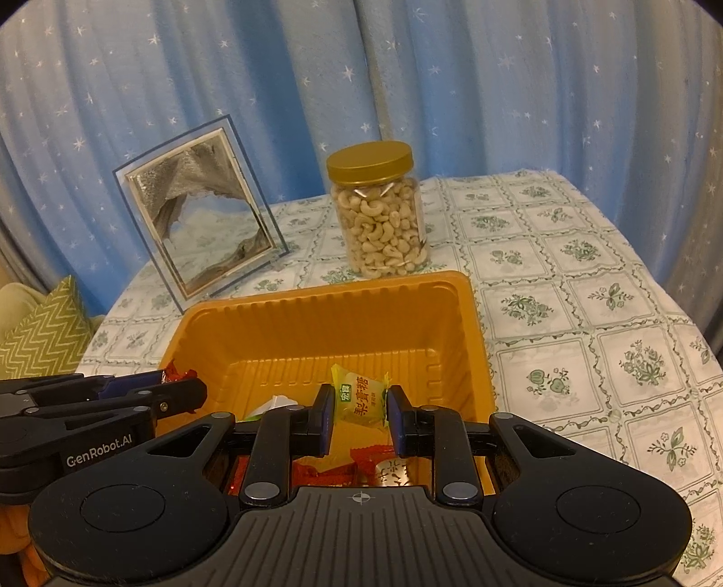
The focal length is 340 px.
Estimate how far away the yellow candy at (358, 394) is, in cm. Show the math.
Actual size ≈ 2.1 cm
Edges: (357, 424), (360, 375)
Size in the image = √((360 - 357)² + (424 - 375)²) = 49 px
Distance from the camera = focal length · actual size / size in the image = 340 · 2.1 / 49 = 14.6 cm
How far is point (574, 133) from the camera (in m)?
0.534
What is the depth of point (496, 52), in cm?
42.1
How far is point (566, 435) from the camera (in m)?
0.208
